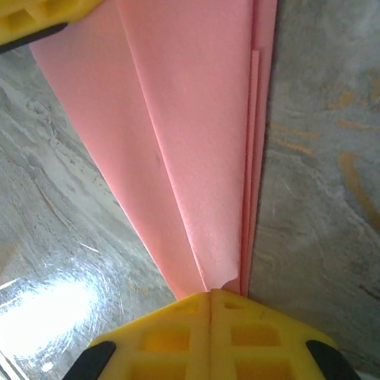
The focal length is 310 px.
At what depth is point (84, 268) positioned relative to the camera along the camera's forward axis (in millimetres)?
143

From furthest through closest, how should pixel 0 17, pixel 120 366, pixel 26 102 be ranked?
pixel 26 102, pixel 0 17, pixel 120 366

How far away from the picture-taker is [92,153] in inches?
4.50

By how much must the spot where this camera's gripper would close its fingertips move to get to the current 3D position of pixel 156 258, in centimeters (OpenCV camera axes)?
(-1.8, -1.2, 1.4)

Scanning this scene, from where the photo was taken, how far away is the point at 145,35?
8.2cm

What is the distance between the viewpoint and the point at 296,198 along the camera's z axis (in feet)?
0.229

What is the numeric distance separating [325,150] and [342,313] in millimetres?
38

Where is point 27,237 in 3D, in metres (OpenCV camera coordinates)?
(-0.089, 0.026, 0.174)

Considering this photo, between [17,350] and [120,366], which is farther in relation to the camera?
[17,350]

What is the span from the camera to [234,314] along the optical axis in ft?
0.244

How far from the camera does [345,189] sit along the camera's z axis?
62 mm

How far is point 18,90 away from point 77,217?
0.061 metres

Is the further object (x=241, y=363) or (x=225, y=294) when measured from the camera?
(x=225, y=294)

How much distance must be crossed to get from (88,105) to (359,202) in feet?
0.292

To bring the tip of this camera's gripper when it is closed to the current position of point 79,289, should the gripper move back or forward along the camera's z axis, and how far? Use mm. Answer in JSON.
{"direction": "forward", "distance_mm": 58}

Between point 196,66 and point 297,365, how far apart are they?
0.067 m

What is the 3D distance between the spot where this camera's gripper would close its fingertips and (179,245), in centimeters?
2.1

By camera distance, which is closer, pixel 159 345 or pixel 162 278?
pixel 159 345

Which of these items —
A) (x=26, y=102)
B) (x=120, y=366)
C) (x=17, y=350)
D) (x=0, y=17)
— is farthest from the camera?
(x=17, y=350)

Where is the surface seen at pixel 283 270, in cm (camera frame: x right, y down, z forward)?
(2.4, 2.1, 7.7)

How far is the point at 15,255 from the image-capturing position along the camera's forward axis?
0.193 metres

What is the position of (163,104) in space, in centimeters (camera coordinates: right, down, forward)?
(-0.7, -2.3, 8.5)

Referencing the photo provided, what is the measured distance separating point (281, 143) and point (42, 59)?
9.7 centimetres

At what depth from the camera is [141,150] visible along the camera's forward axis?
9.7 centimetres

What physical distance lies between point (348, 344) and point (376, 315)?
11 mm

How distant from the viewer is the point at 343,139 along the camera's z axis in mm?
60

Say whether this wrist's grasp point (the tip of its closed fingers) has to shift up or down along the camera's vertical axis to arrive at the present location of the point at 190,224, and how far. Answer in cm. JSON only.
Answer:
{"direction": "up", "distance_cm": 2.5}
